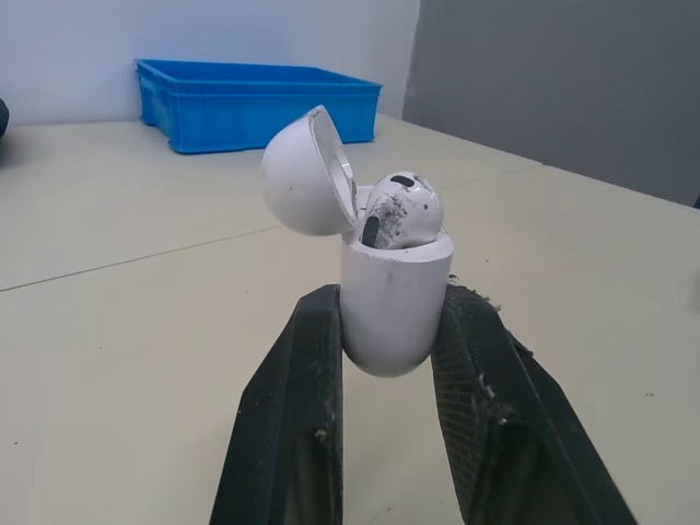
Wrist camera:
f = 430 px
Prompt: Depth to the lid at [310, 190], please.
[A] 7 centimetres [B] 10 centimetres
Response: [A] 7 centimetres

